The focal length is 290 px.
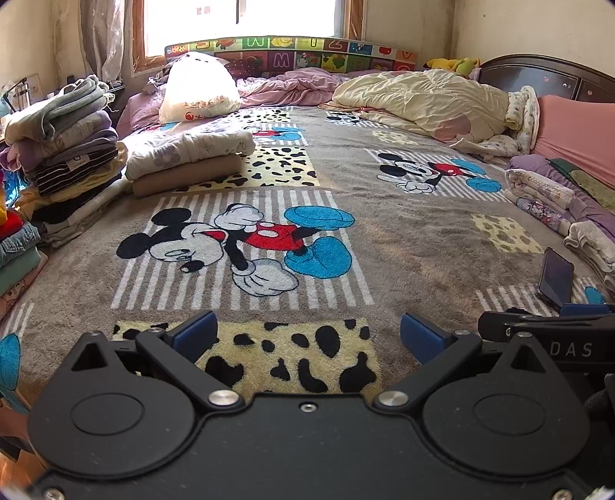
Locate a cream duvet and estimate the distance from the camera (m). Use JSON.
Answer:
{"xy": [423, 96], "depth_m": 0.970}

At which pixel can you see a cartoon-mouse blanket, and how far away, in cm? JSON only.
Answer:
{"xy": [384, 239], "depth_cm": 44.1}

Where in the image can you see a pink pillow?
(577, 130)

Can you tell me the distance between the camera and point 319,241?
1.391 ft

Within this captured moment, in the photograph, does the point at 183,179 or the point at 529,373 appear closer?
the point at 529,373

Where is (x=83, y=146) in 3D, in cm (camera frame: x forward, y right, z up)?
(38.8, -42.4, 19.0)

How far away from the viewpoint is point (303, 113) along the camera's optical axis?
3.836 ft

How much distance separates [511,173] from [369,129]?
569mm

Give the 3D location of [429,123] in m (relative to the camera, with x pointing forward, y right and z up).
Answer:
(0.950, 0.462, 0.474)

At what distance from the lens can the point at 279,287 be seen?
348 mm

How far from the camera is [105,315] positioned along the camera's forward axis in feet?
0.929

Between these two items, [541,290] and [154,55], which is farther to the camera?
[154,55]

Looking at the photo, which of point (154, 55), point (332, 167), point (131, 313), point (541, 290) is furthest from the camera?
point (154, 55)

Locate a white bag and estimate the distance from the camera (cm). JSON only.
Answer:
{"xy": [198, 89], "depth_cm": 107.5}

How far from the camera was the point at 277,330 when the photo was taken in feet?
0.983

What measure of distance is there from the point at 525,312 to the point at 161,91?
168.0 cm

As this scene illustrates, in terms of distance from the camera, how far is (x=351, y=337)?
11.77 inches

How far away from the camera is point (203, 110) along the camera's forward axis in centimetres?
106.3

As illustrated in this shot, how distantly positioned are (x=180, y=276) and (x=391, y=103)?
108.5 cm

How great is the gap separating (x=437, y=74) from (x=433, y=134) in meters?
0.397

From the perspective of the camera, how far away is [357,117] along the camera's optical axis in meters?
1.150

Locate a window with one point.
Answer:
(246, 23)
